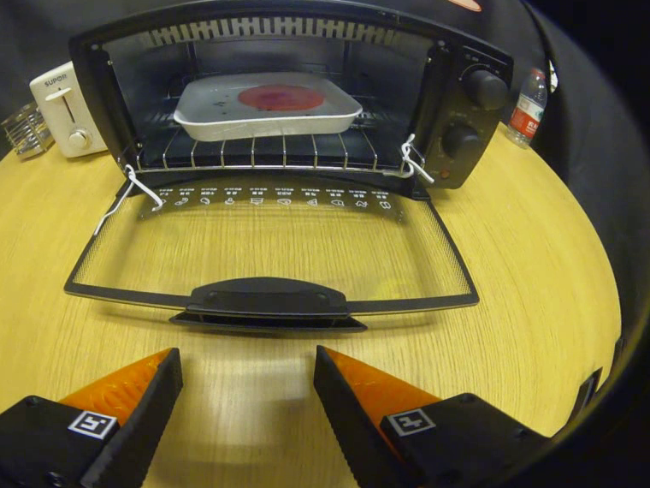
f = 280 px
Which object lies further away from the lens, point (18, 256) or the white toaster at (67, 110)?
The white toaster at (67, 110).
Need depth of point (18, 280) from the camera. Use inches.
Approx. 5.5 inches.
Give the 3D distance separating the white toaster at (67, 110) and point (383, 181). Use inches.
Approx. 13.8 inches.
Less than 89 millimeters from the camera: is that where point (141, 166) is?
Nope.
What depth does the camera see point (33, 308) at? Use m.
Approx. 0.131 meters.
